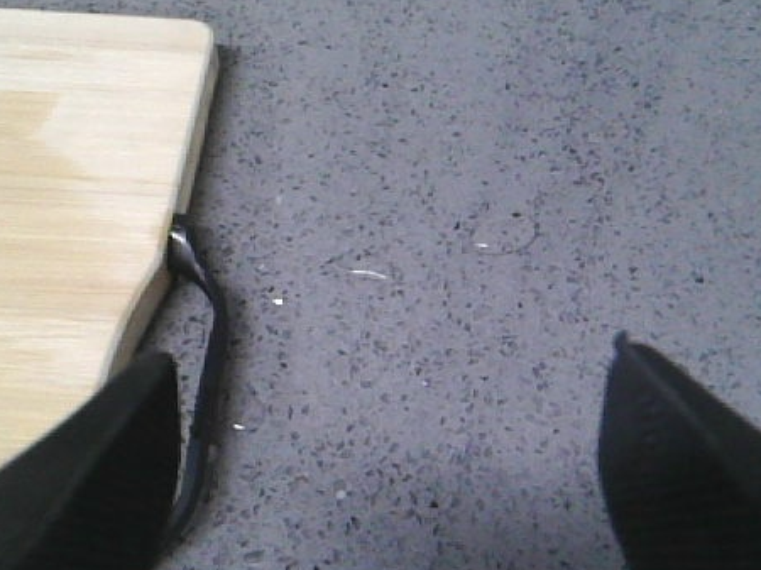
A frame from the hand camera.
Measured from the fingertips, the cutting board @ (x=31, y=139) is 19.0 cm away.
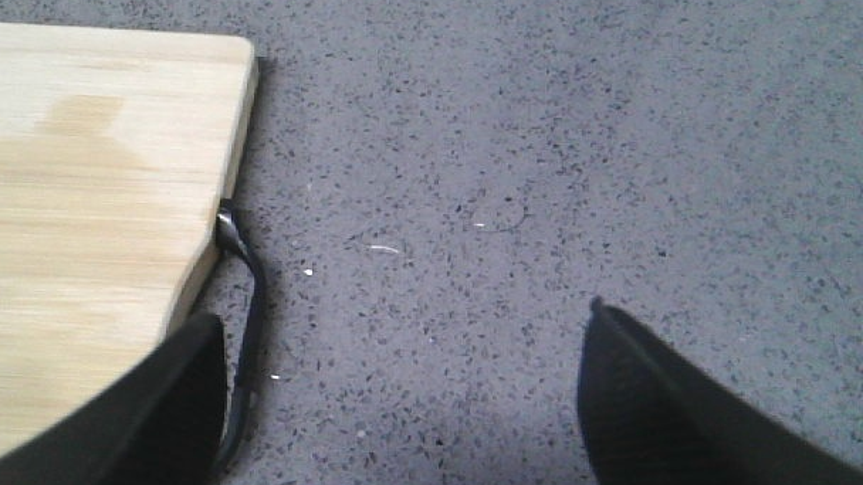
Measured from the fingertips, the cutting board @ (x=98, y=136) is 19.1 cm away.
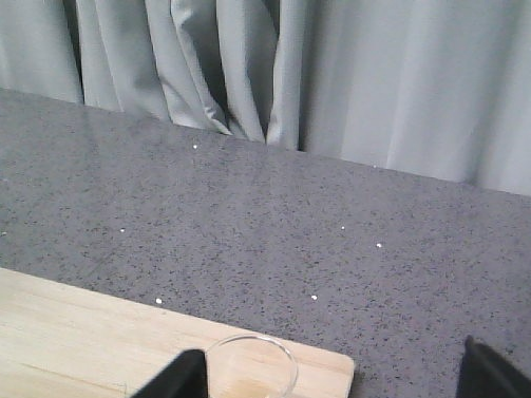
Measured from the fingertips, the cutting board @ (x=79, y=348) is 27.2 cm away.
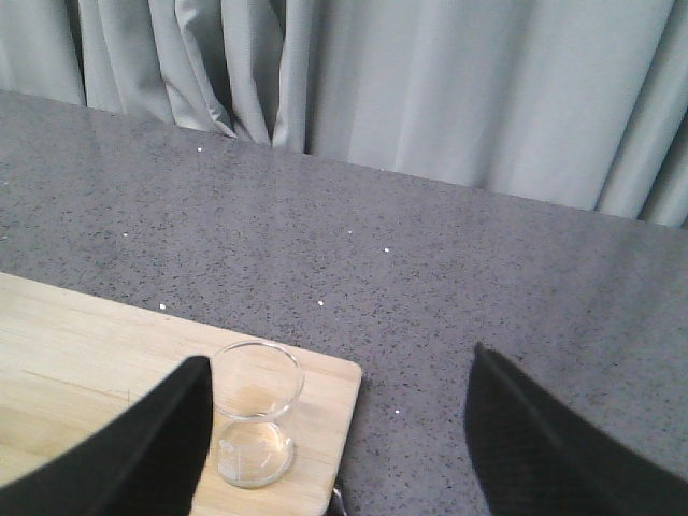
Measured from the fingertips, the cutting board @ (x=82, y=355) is 27.1 cm away.
